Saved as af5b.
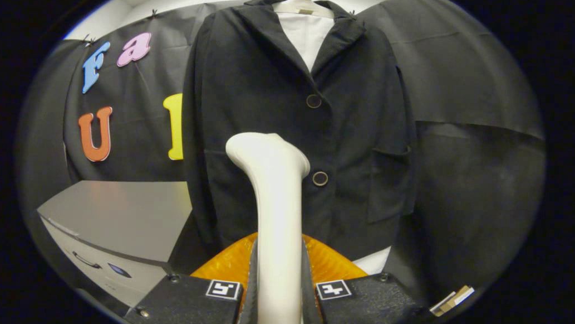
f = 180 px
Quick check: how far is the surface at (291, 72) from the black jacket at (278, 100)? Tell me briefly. Straight line: 5.0cm.
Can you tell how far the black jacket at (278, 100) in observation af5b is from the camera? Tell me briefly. Somewhere near 23.1cm.
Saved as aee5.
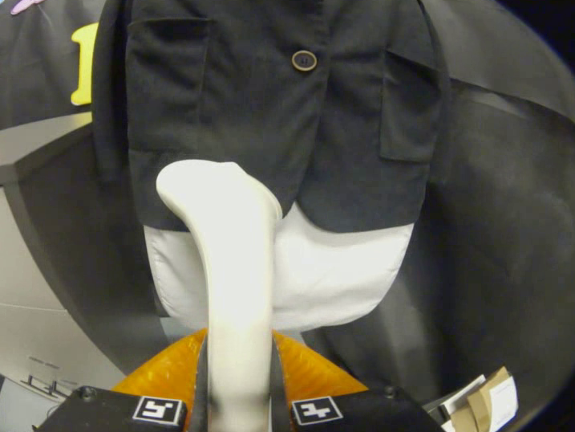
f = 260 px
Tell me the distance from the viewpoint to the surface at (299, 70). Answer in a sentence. Its depth is about 19.8cm.
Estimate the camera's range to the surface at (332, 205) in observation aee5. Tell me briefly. Around 26.7cm.
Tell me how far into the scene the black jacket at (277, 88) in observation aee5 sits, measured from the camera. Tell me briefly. Looks like 20.7cm.
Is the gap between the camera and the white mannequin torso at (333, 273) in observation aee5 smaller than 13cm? No
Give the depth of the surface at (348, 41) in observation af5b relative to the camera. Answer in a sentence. It's 22.7cm away.
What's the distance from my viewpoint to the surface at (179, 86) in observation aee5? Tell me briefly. 18.4cm from the camera.
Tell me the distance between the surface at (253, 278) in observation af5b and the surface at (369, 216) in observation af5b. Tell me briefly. 25.4cm or so.
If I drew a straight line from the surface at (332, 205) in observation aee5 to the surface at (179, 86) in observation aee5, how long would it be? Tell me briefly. Somewhere around 19.9cm.
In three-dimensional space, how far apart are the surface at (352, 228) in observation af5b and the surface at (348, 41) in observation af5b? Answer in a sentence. I get 37.1cm.
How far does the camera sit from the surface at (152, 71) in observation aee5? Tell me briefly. Roughly 16.9cm from the viewpoint.
